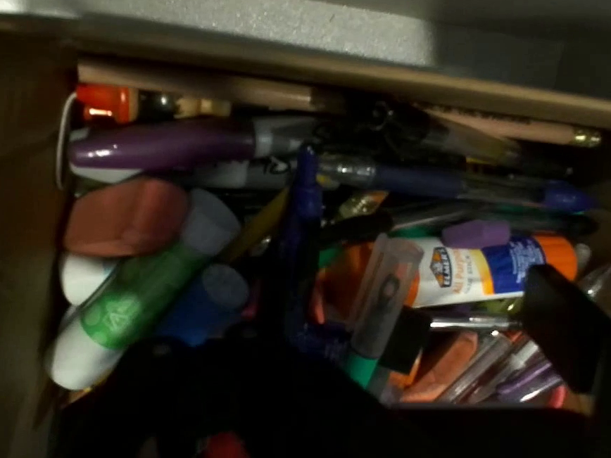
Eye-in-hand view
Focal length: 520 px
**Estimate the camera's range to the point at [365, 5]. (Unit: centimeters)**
21.9 cm

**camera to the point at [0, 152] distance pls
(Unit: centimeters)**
11.1 cm

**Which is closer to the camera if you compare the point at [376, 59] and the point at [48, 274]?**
the point at [48, 274]

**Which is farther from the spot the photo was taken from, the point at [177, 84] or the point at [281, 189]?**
the point at [281, 189]

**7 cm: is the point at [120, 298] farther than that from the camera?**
yep

